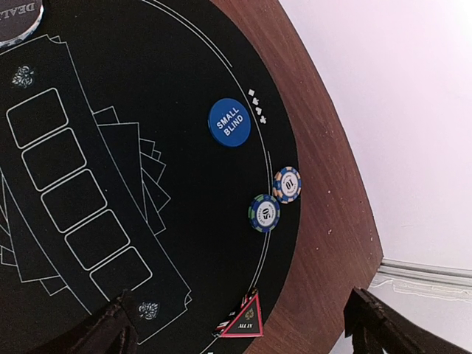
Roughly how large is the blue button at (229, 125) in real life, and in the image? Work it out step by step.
Real span ≈ 4.9 cm
Edges: (229, 98), (229, 146)
Span in pixels = 146 - 98 = 48 px
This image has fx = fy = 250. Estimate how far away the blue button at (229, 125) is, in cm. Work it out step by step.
Depth = focal length × real span / span in pixels = 250 × 4.9 / 48 = 25.5 cm
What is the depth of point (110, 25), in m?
0.173
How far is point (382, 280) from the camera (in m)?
0.491
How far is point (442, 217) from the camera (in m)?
0.340
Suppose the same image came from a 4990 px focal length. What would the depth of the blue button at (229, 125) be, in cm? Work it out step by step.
Depth = focal length × real span / span in pixels = 4990 × 4.9 / 48 = 509.4 cm
